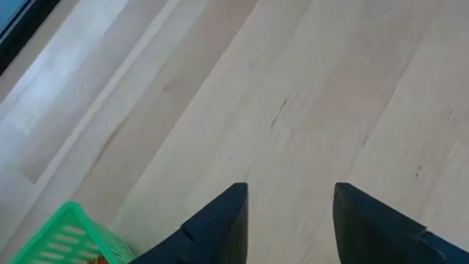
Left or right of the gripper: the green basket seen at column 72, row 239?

Left.

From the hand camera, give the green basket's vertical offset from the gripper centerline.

Down by 8.7 centimetres.

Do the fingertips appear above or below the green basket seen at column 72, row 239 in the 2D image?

Above.

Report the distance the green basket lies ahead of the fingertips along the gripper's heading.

10.0 centimetres.

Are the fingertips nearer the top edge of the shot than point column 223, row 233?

Yes.

